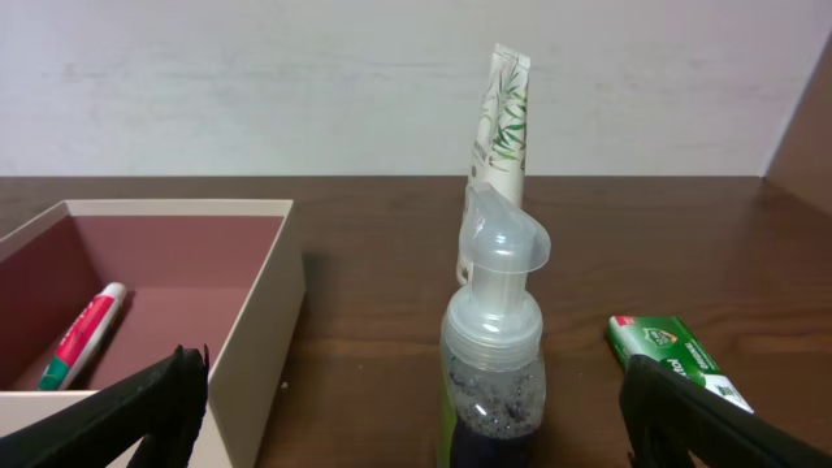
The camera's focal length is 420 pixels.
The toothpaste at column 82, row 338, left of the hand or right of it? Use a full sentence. The toothpaste at column 82, row 338 lies to the gripper's left.
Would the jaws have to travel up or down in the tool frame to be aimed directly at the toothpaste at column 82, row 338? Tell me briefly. Move down.
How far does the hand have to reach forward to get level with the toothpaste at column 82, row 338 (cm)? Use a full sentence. The toothpaste at column 82, row 338 lies ahead of the gripper tips, along the gripper axis, by 17.1cm.
